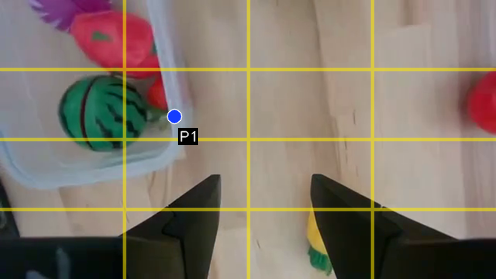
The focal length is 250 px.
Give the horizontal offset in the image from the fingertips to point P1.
2.1 inches left
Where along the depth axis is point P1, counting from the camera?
5.9 inches
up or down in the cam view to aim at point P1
up
